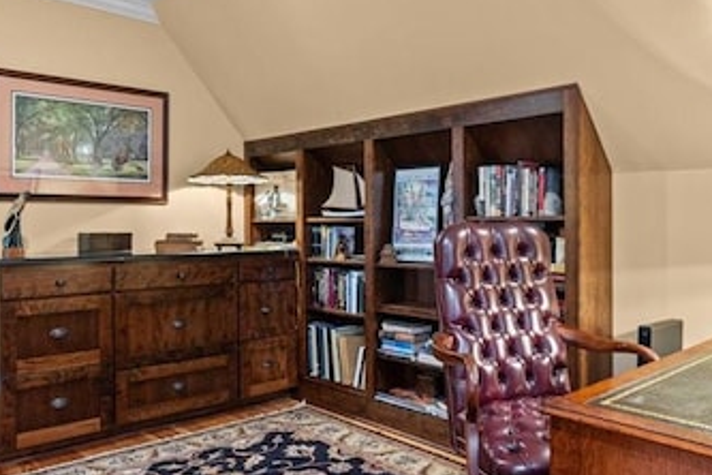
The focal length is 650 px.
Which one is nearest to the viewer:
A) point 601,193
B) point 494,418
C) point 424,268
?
point 494,418

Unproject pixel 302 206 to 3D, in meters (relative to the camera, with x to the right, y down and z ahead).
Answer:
(-0.33, -0.20, 4.06)

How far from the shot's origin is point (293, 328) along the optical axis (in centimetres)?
410

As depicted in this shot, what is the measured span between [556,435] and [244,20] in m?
2.84

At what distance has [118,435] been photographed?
3.42 meters

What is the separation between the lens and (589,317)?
9.18 feet

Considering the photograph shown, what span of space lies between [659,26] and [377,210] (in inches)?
69.8

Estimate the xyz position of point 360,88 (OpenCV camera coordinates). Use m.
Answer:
(0.03, -0.80, 3.47)

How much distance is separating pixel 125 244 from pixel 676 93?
9.31 feet

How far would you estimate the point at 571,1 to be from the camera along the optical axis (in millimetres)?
2375

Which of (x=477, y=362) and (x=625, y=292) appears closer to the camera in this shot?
(x=477, y=362)

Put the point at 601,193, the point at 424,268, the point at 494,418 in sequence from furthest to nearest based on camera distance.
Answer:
1. the point at 424,268
2. the point at 601,193
3. the point at 494,418

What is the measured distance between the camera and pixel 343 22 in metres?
3.15

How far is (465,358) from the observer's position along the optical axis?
2.02 meters

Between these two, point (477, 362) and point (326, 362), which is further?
point (326, 362)

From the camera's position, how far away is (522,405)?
7.36 feet

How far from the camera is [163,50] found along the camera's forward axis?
410 cm

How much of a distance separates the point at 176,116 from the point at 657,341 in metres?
3.08

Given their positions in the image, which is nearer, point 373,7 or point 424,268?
point 373,7

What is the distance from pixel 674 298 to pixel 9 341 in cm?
303

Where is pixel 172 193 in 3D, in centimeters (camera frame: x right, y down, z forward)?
(-116, -28, 414)

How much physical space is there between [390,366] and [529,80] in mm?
1781

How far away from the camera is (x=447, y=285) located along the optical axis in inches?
88.4
